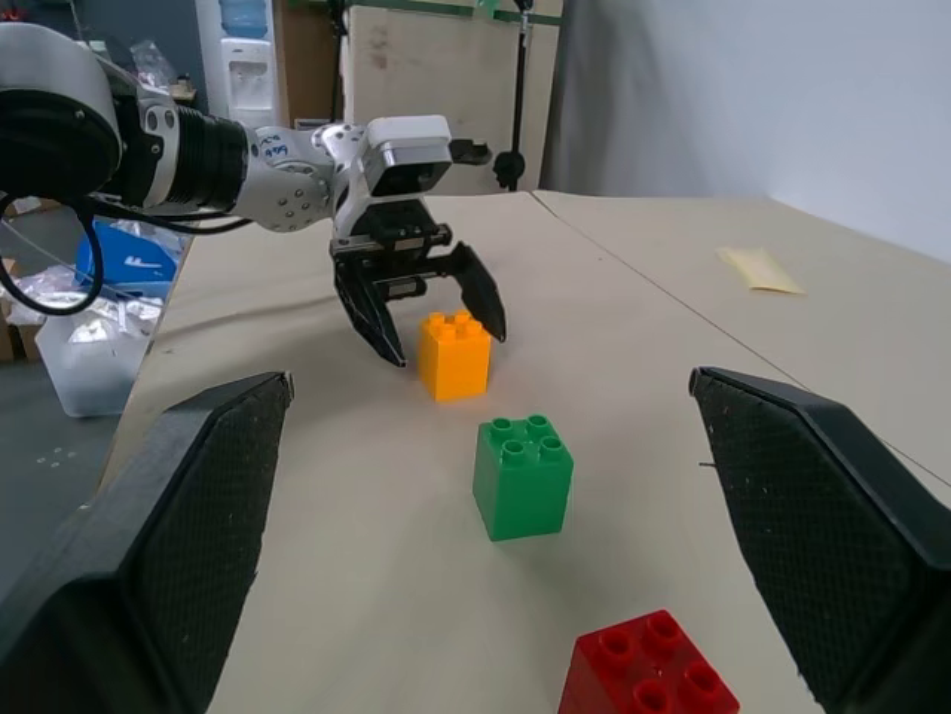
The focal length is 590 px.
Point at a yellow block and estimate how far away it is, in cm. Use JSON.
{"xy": [453, 342], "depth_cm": 31.4}
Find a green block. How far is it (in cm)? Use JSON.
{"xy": [523, 461], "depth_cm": 22.9}
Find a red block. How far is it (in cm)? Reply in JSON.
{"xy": [639, 665], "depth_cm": 15.1}
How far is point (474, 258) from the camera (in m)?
0.381
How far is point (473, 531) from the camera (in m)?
0.242
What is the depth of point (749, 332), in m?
0.439
